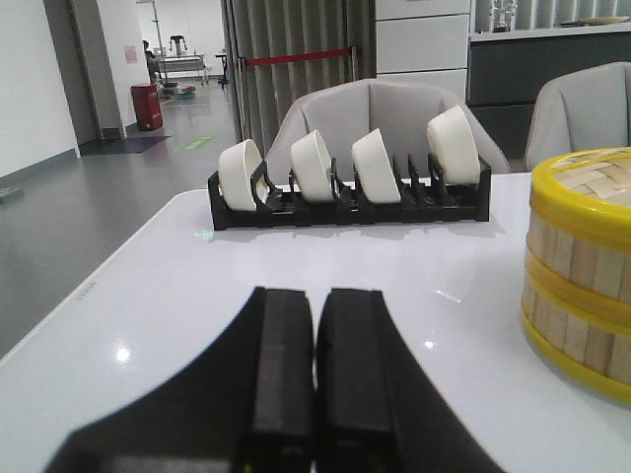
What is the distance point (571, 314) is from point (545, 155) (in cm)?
71.1

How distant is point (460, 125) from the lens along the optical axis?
0.679 meters

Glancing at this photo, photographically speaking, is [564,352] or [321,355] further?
[564,352]

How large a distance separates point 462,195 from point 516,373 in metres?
0.364

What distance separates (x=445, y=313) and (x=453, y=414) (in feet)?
1.393

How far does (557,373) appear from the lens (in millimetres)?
388

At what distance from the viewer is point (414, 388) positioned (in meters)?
0.081

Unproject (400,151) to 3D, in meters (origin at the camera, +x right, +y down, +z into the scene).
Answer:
(0.187, -0.140, 1.070)

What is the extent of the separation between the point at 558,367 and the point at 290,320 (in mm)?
370

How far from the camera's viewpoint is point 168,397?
0.072 metres

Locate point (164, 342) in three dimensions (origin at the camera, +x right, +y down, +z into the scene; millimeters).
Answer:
(-146, 123, 468)

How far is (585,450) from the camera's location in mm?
317

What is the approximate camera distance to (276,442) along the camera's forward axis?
0.233ft

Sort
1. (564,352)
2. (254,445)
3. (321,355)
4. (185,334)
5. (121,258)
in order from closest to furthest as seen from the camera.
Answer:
(254,445)
(321,355)
(564,352)
(185,334)
(121,258)

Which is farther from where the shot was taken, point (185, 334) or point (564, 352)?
point (185, 334)

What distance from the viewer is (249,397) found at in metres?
0.075

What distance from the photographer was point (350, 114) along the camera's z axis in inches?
41.65

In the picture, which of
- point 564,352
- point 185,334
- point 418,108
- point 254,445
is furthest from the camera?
point 418,108

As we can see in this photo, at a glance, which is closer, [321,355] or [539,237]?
[321,355]

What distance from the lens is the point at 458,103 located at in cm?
104.0

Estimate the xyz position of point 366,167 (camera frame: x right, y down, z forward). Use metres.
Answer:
(0.071, -0.067, 0.685)

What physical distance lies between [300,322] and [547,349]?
0.367m

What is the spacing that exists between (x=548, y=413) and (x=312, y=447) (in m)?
0.342
